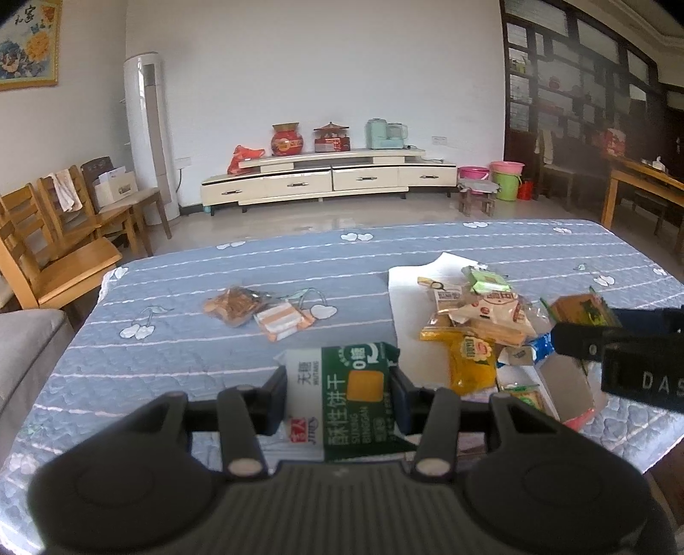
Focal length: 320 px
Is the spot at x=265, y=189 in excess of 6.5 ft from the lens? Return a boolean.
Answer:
true
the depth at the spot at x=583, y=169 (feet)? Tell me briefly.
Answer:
Roughly 8.3 ft.
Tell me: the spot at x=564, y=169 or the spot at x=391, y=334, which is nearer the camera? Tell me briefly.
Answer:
Pretty sure it's the spot at x=391, y=334.
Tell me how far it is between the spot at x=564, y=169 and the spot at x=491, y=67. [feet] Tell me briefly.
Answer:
That's roughly 4.2 ft.
